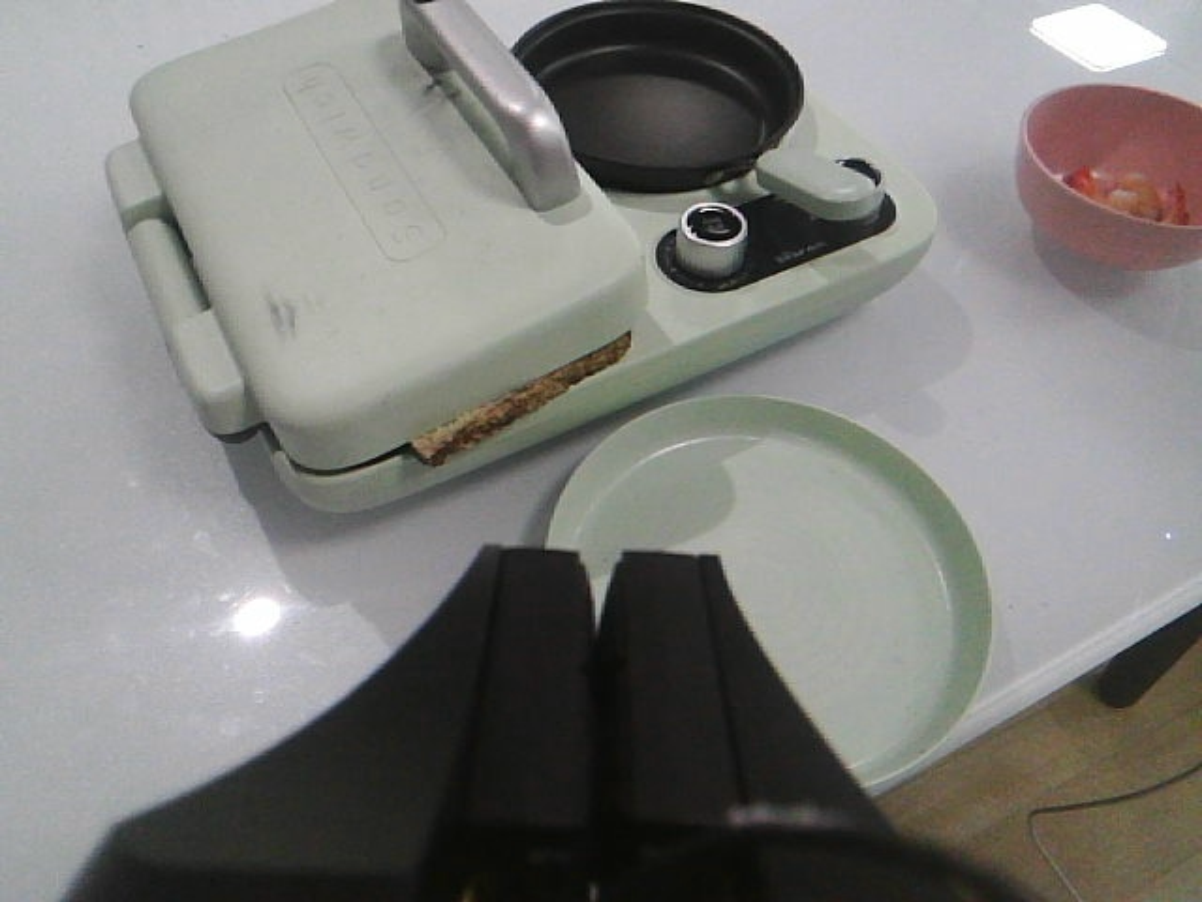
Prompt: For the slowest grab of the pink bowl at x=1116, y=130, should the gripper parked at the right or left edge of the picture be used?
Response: left

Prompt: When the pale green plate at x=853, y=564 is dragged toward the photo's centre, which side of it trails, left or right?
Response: right

